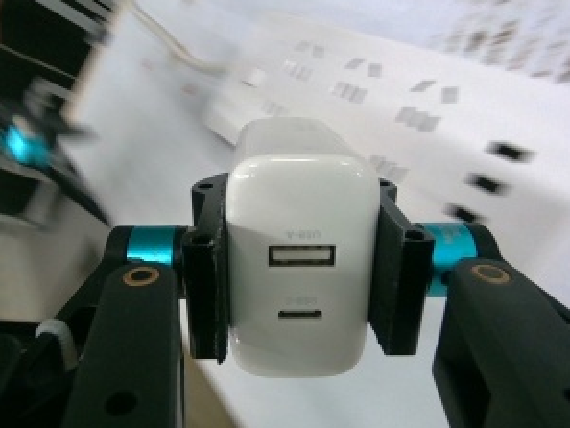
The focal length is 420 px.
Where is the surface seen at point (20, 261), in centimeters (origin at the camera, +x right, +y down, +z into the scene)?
(-135.3, 24.6, 200.9)

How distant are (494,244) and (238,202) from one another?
5.5 cm

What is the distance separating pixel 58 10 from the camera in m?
1.34

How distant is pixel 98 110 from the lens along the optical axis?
46.3 centimetres

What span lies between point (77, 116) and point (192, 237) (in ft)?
1.64

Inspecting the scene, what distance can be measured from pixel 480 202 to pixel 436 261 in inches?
3.26

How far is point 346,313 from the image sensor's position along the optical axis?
9.8 centimetres

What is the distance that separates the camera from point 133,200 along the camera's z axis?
36.8cm

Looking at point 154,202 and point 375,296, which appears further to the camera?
point 154,202

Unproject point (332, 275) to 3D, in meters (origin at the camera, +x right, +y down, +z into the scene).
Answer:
(0.010, 0.014, 0.094)

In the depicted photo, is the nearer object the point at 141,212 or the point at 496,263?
the point at 496,263

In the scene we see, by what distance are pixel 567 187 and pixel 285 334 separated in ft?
0.36

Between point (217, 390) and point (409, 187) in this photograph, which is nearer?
point (409, 187)

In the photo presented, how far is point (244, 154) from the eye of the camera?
9.1cm

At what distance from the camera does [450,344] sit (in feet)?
0.26

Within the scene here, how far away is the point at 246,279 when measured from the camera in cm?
9.3

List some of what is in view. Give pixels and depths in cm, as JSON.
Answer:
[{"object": "white plastic USB charger block", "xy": [302, 246], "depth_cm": 9.2}]

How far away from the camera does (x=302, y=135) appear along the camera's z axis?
0.10 meters
